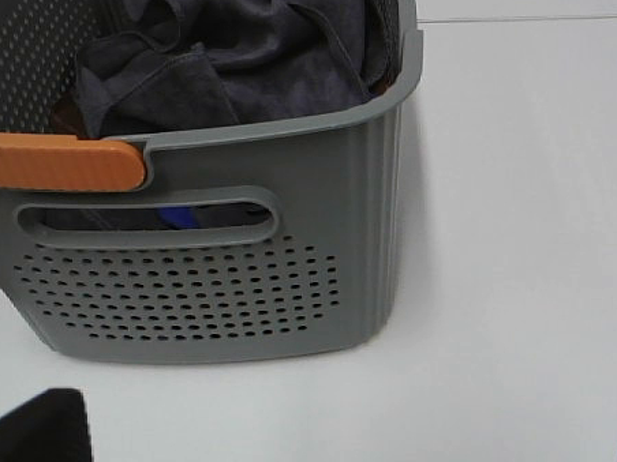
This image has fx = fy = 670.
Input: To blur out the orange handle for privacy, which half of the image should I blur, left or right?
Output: left
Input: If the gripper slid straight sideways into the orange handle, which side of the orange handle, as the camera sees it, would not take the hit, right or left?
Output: left
